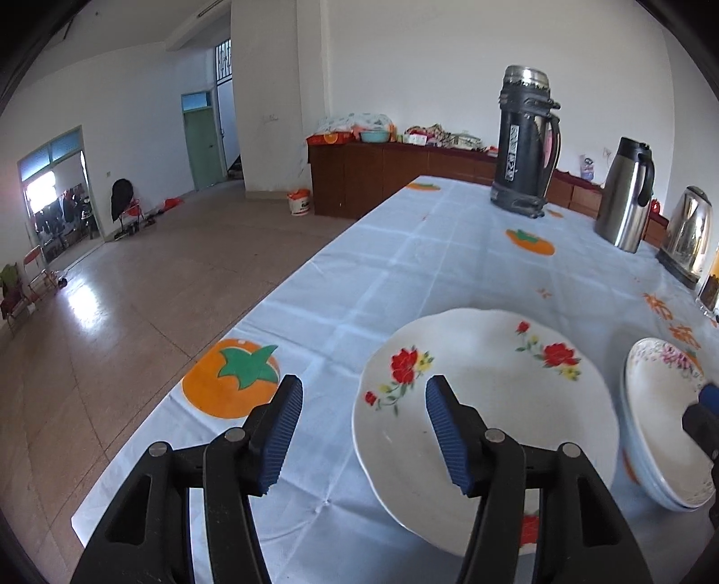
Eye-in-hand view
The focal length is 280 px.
Measured from the camera, the spot at pixel [309, 126] is two hundred fifty-five centimetres away.
The distance from the camera to the spot at pixel [276, 152] is two hundred ninety-four centimetres.
Between the spot at pixel [219, 243] and the spot at pixel [141, 354], the greater distance from the camera belongs to the spot at pixel [219, 243].
Along the camera's viewing axis, the spot at pixel [285, 298] is twenty-seven centimetres out.
